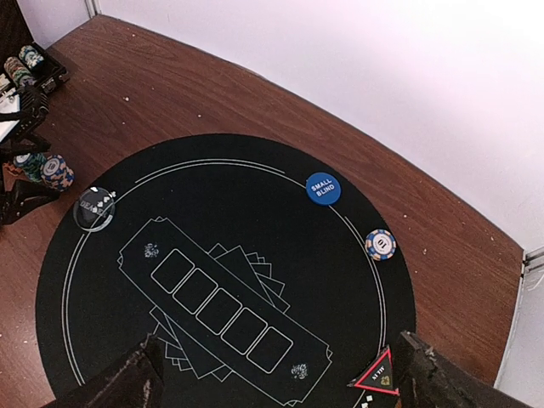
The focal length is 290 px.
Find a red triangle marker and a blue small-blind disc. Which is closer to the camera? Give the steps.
Red triangle marker: at (376, 378), depth ~ 27.6 cm
Blue small-blind disc: at (324, 189), depth ~ 38.4 cm
Depths: 27.6 < 38.4
Closer to the camera: red triangle marker
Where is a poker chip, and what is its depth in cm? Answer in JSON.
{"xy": [380, 244], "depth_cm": 34.7}
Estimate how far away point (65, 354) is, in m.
0.245
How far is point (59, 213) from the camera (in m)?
0.319
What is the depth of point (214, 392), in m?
0.260
